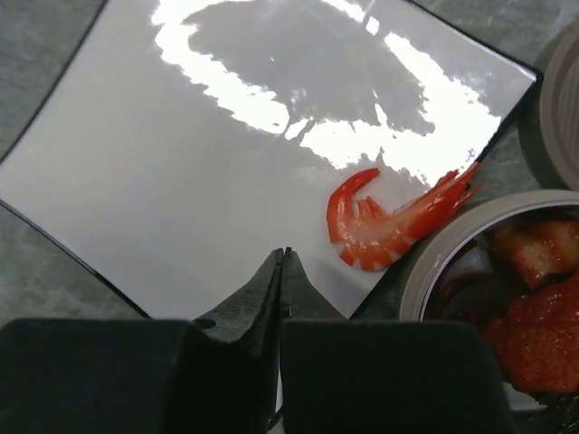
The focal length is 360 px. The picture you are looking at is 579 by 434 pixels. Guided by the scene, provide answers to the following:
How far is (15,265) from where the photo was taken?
0.756 ft

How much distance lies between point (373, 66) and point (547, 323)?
0.136 metres

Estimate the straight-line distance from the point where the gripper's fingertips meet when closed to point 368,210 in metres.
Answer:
0.052

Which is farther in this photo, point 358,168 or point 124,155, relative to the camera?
point 124,155

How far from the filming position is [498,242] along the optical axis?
6.34 inches

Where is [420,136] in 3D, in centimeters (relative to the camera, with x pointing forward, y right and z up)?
(17.1, 6.0, 3.8)

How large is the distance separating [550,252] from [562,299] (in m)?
0.019

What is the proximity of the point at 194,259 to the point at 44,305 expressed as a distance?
116 mm

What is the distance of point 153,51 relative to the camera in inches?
7.68

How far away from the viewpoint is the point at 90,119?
0.202 meters

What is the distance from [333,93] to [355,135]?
0.080ft

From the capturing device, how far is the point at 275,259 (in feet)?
0.426

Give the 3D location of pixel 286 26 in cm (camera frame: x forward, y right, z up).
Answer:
(18.3, -0.5, 9.8)

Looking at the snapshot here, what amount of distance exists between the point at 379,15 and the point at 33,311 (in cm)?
27.2

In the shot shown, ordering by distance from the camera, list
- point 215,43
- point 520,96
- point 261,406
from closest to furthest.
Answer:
point 261,406 → point 520,96 → point 215,43

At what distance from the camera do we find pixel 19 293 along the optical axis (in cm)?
23.0

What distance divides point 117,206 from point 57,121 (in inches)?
2.39

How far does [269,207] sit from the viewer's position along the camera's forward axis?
0.190 m

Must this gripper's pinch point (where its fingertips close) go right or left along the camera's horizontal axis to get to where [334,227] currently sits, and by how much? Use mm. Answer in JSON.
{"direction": "right", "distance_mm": 24}

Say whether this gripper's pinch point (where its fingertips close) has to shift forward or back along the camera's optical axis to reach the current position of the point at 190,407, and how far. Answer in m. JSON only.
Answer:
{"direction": "back", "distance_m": 0.114}

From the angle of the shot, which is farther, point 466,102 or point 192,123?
point 192,123

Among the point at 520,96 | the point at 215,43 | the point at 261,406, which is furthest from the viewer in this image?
the point at 215,43

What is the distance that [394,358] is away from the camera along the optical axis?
31mm

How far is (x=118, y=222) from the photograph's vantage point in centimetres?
20.2

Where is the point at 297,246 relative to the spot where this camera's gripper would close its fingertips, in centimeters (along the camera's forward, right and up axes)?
(3.7, 0.6, 0.2)

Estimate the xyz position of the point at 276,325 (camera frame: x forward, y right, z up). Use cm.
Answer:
(7.6, -0.4, -2.4)
